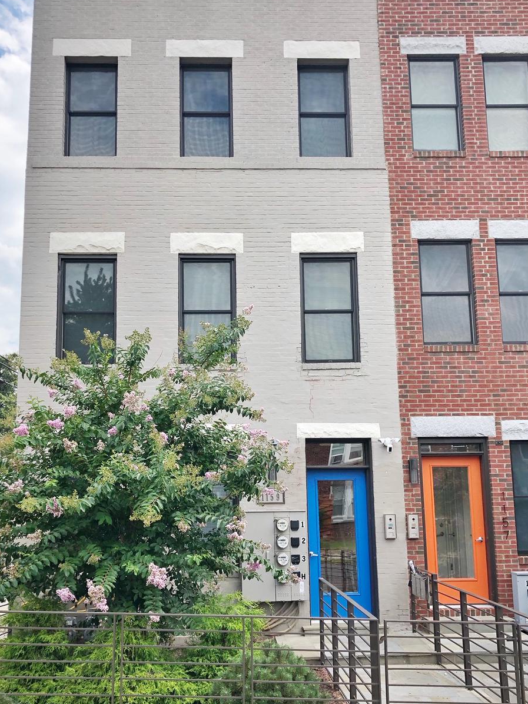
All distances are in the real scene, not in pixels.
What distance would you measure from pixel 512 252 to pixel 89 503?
7423 mm

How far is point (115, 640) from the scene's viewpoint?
5.40 m

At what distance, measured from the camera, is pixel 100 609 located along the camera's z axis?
5501 millimetres

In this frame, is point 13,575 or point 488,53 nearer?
point 13,575

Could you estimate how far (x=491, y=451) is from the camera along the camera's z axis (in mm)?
9554

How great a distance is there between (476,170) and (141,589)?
25.2 ft

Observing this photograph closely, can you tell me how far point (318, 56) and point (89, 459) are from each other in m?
7.32

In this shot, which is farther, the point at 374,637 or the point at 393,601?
the point at 393,601

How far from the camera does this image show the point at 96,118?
34.0 feet

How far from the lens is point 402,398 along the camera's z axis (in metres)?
9.64

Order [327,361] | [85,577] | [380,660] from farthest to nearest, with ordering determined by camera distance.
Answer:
[327,361], [380,660], [85,577]

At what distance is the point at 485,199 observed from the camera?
10287 millimetres

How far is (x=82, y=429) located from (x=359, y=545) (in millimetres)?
4700

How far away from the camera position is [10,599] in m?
6.05

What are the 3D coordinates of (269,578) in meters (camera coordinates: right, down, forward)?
(0.07, 2.94, 8.81)

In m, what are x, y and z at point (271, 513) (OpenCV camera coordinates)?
(0.10, 2.13, 8.99)

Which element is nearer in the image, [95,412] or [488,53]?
[95,412]

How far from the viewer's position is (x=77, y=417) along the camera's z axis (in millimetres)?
6318

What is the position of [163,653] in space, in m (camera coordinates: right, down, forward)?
(-0.94, 2.81, 6.29)

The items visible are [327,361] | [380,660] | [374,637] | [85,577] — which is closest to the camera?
[374,637]

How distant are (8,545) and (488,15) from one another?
10.1 m

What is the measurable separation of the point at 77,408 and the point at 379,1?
804 centimetres

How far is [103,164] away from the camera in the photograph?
998 centimetres
